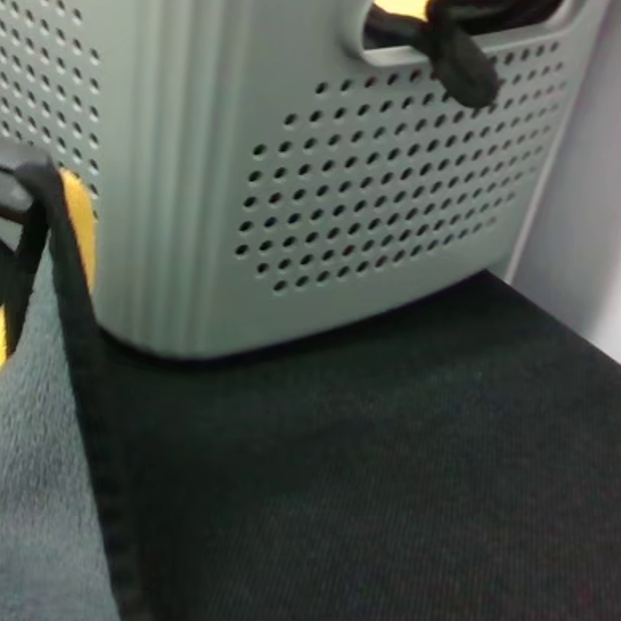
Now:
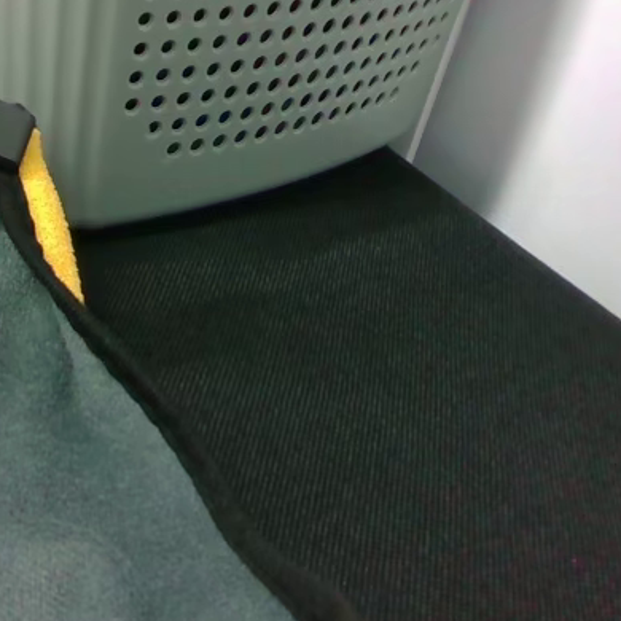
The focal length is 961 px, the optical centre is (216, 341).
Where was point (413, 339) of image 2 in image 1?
[517, 465]
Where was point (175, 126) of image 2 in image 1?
[281, 265]
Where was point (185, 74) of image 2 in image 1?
[290, 219]
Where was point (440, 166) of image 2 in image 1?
[540, 286]
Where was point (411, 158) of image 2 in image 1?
[510, 279]
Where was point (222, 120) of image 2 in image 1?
[324, 257]
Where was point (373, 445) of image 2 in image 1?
[479, 574]
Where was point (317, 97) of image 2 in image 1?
[416, 232]
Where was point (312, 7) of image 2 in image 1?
[408, 153]
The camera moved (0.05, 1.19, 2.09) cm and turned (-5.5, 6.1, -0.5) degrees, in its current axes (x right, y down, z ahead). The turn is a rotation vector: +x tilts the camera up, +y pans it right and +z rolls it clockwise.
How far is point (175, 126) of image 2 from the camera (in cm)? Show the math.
Match in image 1: (281, 265)
Lens distortion: small
With the camera's turn undone = (281, 265) rotated by (5.5, -6.1, 0.5) degrees = (180, 171)
Shift in y = 171 - 126 = 45 px
Pixels from centre = 171 - 341 = -170 px
Depth = (focal length * move down - pixels from centre * move ahead) / shift = (961 * 1.19 - (-170) * 2.09) / 45 = (1143.59 - (-355.3)) / 45 = 1498.89 / 45 = 33.3 cm
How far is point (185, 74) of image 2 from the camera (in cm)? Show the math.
Match in image 1: (290, 219)
Lens distortion: small
With the camera's turn undone = (290, 219) rotated by (5.5, -6.1, 0.5) degrees = (189, 124)
Shift in y = 124 - 74 = 50 px
Pixels from centre = 124 - 341 = -217 px
Depth = (focal length * move down - pixels from centre * move ahead) / shift = (961 * 1.19 - (-217) * 2.09) / 50 = (1143.59 - (-453.53)) / 50 = 1597.12 / 50 = 31.9 cm
